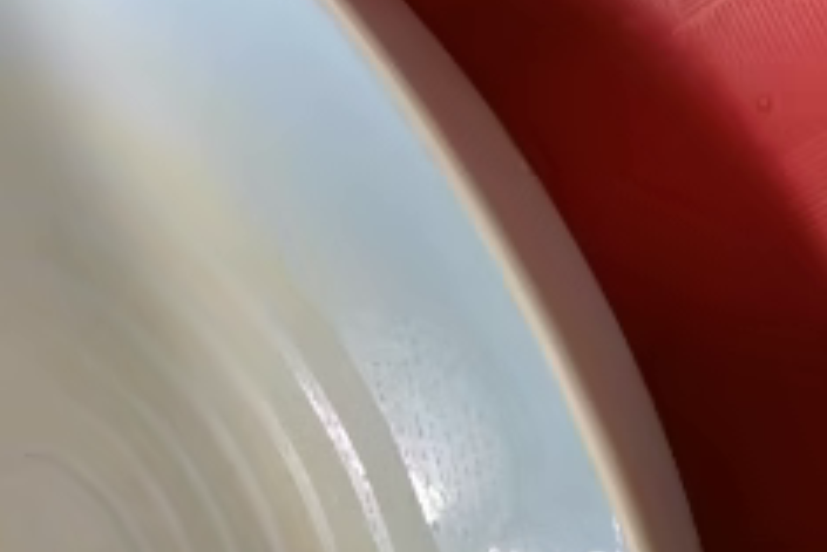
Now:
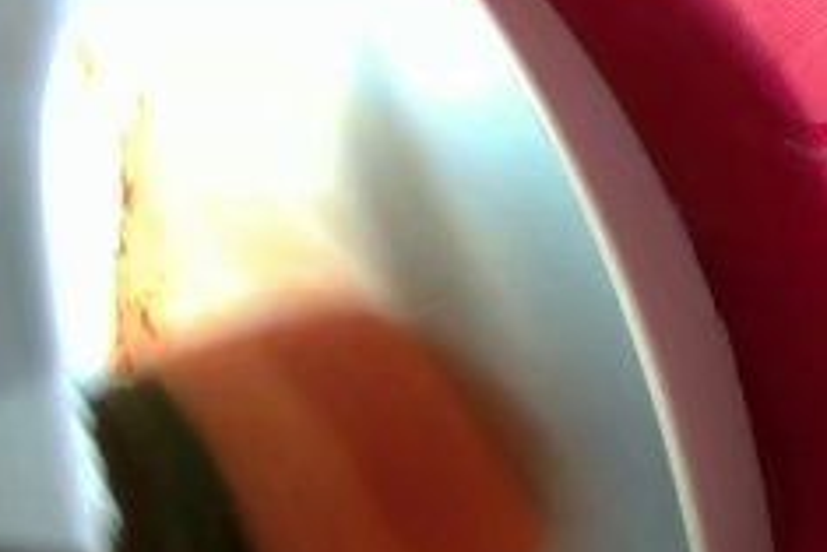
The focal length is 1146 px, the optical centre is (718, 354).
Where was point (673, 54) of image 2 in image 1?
[550, 16]
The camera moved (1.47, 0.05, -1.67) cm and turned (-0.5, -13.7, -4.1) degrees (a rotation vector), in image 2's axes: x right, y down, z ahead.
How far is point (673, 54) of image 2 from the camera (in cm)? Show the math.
Same point in image 1: (550, 16)
Lens distortion: small
Corrected for the turn = (550, 16) rotated by (0.5, 13.7, 4.1) degrees = (850, 5)
Shift in x = 850 - 673 = 177 px
Pixels from centre = 850 - 718 = 132 px
Depth = (focal length * move right - pixels from centre * move ahead) / shift = (1146 * 1.47 - 132 * (-1.67)) / 177 = (1684.62 - (-220.44)) / 177 = 1905.06 / 177 = 10.8 cm
